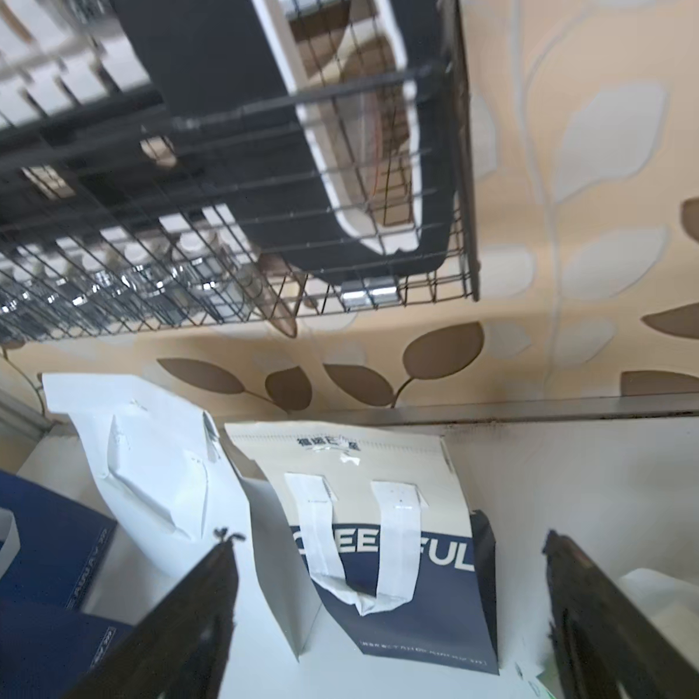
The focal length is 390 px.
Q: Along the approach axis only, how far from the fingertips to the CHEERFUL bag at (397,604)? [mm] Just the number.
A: 106
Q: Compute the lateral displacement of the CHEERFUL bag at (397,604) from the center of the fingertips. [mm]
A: 7 to the right
